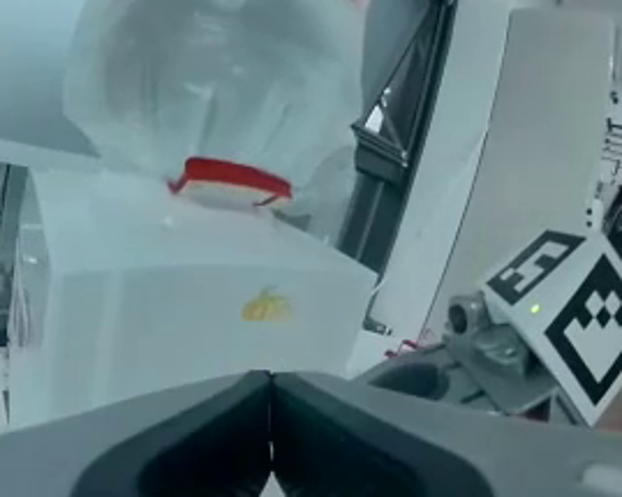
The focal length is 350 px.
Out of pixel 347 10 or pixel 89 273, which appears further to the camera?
pixel 347 10

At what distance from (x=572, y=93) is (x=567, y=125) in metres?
0.128

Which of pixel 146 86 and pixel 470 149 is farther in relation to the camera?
pixel 470 149

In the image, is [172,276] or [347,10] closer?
[172,276]

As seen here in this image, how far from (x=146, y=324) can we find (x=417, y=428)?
0.158 m

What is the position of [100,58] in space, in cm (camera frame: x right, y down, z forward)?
(-16.0, -14.3, 21.3)

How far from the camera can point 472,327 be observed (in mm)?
197

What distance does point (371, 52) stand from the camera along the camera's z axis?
1.260 meters

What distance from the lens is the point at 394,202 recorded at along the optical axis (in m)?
1.499

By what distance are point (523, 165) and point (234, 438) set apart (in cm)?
142.6

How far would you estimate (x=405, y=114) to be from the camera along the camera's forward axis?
4.738 ft

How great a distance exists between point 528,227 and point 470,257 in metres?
0.243

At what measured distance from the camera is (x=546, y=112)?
1.137 metres

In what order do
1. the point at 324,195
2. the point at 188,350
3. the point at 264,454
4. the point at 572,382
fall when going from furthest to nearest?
1. the point at 324,195
2. the point at 188,350
3. the point at 572,382
4. the point at 264,454

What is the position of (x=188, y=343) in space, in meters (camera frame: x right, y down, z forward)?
(-0.075, 0.060, 0.206)

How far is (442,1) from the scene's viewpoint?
1302 mm

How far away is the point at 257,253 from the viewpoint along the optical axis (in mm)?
251

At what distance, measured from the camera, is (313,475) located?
8.4 centimetres

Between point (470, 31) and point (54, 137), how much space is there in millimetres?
1607

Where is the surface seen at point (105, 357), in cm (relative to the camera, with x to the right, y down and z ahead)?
(-11.0, 6.2, 17.0)

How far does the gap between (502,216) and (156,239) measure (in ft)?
4.371

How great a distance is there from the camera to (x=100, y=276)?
0.156 metres

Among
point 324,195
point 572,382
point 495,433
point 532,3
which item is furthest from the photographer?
point 532,3
